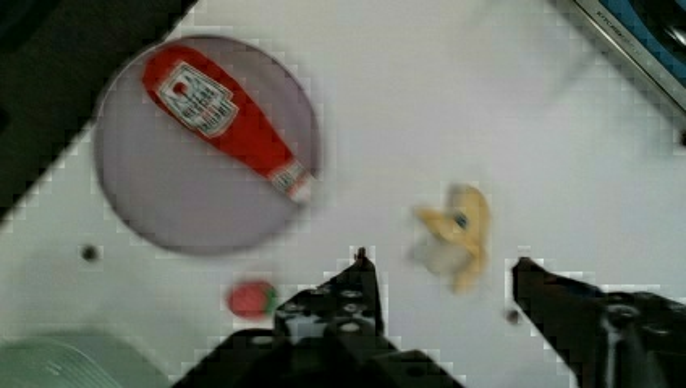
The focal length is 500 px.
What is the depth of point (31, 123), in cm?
126.4
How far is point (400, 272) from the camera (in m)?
0.578
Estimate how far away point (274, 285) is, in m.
0.576
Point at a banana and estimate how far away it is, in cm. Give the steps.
Location: (458, 235)
Edge pixels: (446, 280), (451, 186)
Span in pixels = √((451 - 446)² + (280 - 186)²) = 94 px
Physical span ≈ 10.9 cm
Depth = focal length · physical span / span in pixels = 500 · 10.9 / 94 = 58.0 cm
